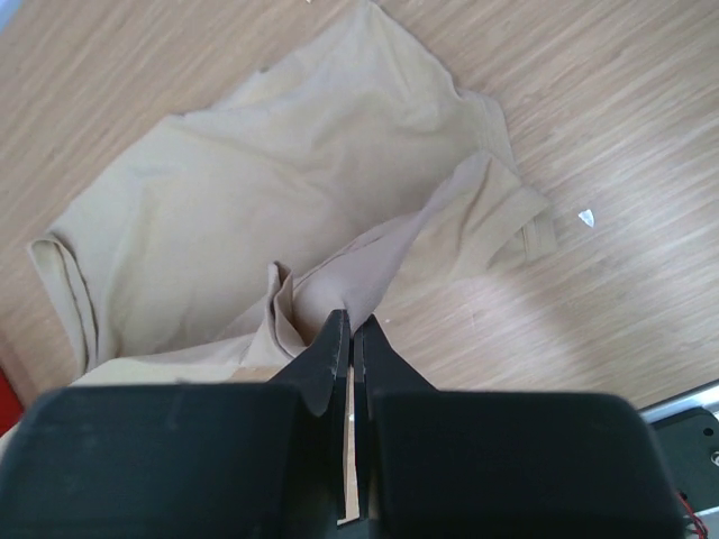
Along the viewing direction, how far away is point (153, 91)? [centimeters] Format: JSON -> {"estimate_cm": 46.6}
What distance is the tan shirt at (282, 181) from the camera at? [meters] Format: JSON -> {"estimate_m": 0.426}
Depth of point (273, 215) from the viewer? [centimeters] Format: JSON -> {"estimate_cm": 43.4}
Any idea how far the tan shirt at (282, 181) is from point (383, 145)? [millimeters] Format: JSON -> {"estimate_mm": 106}
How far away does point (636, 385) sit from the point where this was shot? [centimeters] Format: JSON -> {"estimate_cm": 34.4}
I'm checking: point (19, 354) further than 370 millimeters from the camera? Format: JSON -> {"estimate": true}
